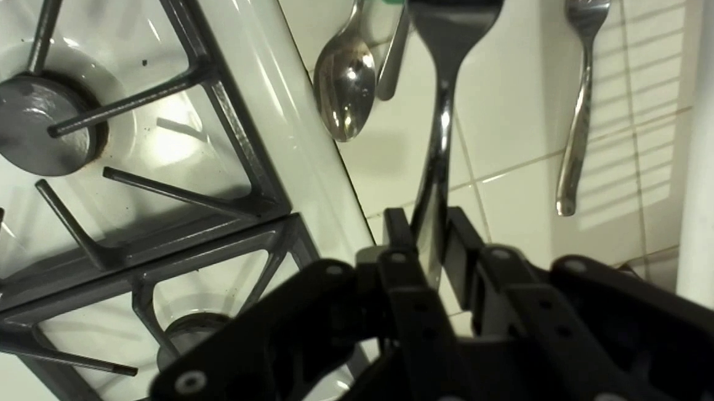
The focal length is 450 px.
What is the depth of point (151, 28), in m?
0.286
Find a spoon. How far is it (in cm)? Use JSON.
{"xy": [343, 80], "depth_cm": 27.0}
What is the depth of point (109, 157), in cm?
33.1
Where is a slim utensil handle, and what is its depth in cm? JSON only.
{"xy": [581, 120], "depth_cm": 29.4}
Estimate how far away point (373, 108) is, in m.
0.290
